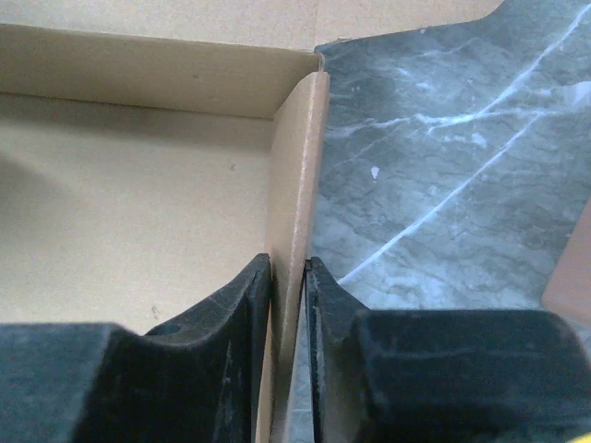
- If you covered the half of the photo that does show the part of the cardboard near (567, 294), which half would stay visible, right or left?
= left
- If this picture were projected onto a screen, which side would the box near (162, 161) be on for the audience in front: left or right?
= left
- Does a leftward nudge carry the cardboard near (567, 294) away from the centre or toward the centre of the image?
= toward the centre
